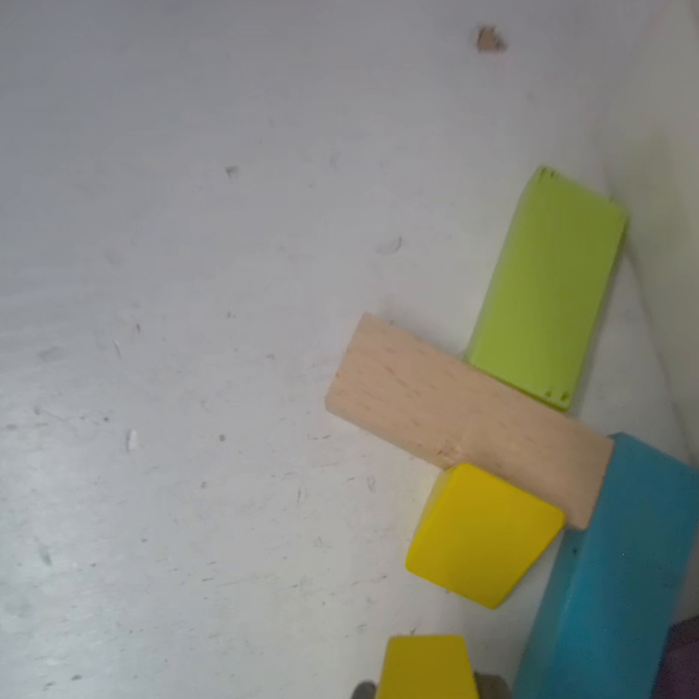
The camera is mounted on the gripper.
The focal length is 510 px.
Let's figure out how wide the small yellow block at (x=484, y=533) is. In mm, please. About 29 millimeters.
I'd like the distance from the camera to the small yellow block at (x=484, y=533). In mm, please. About 121 millimeters.
